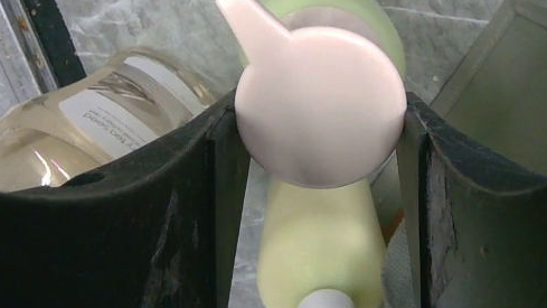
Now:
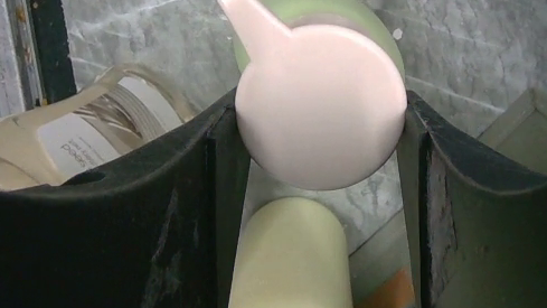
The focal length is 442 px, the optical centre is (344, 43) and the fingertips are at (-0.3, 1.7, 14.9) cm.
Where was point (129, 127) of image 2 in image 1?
[141, 96]
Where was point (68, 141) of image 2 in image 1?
[89, 111]
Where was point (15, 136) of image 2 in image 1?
[40, 111]
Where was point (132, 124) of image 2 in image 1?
[144, 94]
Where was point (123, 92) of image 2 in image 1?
[130, 69]
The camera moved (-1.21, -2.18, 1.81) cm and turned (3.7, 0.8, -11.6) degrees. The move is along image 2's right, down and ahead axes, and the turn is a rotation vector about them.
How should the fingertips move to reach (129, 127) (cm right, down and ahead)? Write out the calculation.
Same point in image 1: (141, 96)
Lens distortion: small
With the camera's turn undone = (141, 96) rotated by (-3.7, -0.8, 11.6) degrees = (123, 82)
Parallax in y = 82 - 127 = -45 px
Pixels from centre = 82 - 43 = 39 px
Depth = (focal length * move down - pixels from centre * move ahead) / parallax = (442 * (-2.18) - 39 * 1.81) / (-45) = (-963.56 - 70.59) / (-45) = -1034.15 / (-45) = 23.0 cm
Right of the camera ≈ -11.3 cm
Down from the camera ≈ 4.4 cm
From the fingertips = (right, down, depth) - fingertips = (-11.3, 4.4, 23.0) - (-0.3, 1.7, 14.9) = (-11.0, 2.7, 8.1) cm
Between the fingers? no
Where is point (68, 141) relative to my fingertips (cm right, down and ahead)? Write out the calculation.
Same point in image 1: (89, 111)
Lens distortion: small
With the camera's turn undone = (89, 111) rotated by (-3.7, -0.8, 11.6) degrees = (67, 87)
Parallax in y = 87 - 141 = -54 px
Pixels from centre = 87 - 43 = 44 px
Depth = (focal length * move down - pixels from centre * move ahead) / parallax = (442 * (-2.18) - 44 * 1.81) / (-54) = (-963.56 - 79.64) / (-54) = -1043.2 / (-54) = 19.3 cm
Right of the camera = (x - centre x) * depth / focal length = (68 - 344) * 19.3 / 442 = -12.1 cm
Down from the camera = (y - centre y) * depth / focal length = (141 - 43) * 19.3 / 442 = 4.3 cm
From the fingertips = (right, down, depth) - fingertips = (-12.1, 4.3, 19.3) - (-0.3, 1.7, 14.9) = (-11.8, 2.6, 4.4) cm
Between the fingers? no
